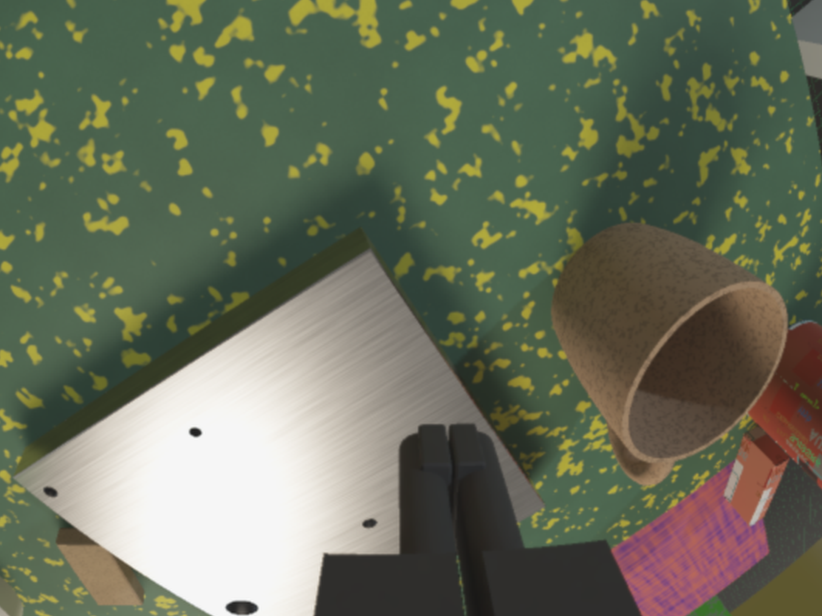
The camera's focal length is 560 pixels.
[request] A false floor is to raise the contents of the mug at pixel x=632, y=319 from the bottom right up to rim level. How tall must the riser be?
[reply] Around 6.0 cm
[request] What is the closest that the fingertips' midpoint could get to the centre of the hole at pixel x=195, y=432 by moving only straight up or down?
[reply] Around 7.6 cm
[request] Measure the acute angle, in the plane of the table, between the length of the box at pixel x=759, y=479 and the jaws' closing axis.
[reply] Around 81 degrees
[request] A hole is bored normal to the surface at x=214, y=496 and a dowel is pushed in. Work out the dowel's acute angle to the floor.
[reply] Around 90 degrees
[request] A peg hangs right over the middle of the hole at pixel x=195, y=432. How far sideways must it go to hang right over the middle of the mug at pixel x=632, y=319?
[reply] Around 16.6 cm
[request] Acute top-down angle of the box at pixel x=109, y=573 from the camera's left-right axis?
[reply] Around 90 degrees
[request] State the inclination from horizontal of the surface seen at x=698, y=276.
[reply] Around 89 degrees
